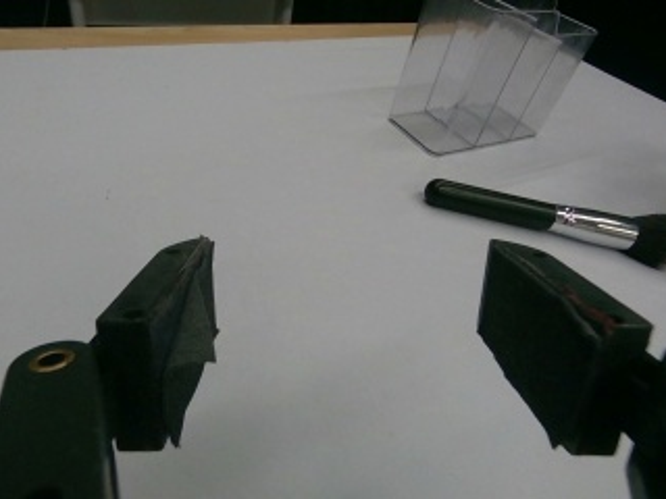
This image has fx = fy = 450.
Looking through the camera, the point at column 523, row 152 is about 14.6 inches away.
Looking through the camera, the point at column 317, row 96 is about 14.5 inches away.
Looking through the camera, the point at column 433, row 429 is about 7.0 inches away.
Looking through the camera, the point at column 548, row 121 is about 16.8 inches away.
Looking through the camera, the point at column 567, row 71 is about 13.8 inches away.
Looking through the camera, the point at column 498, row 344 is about 3.8 inches away.
